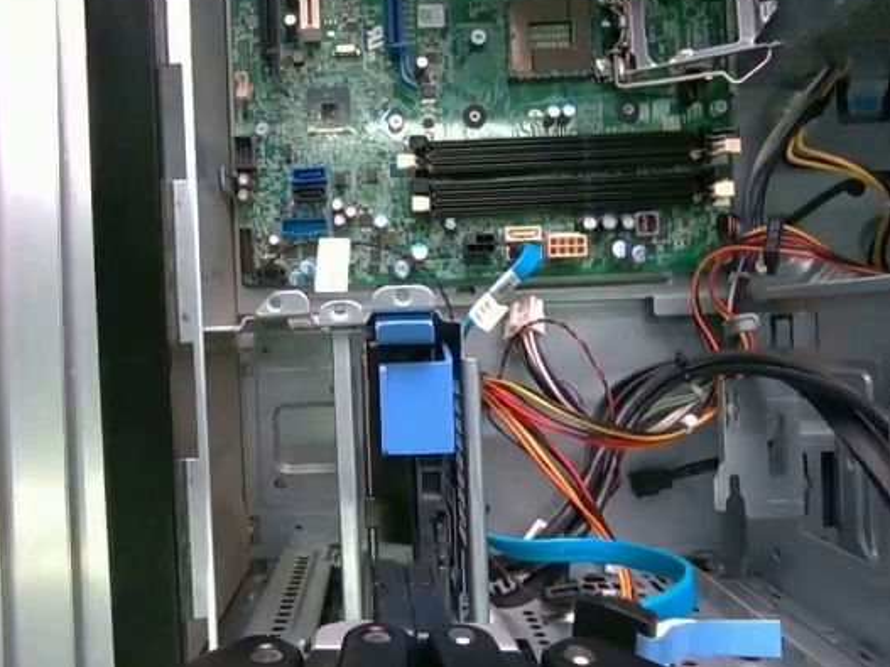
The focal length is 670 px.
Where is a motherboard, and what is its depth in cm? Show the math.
Location: (441, 105)
Endpoints: (233, 104), (728, 104)
Apparent size = 728 - 233 = 495 px
Real size: about 24.5 cm
Distance from the camera = focal length * real size / apparent size = 670 * 24.5 / 495 = 33.2 cm
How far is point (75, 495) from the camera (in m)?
0.361
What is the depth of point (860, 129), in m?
0.333
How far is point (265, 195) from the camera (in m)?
0.336
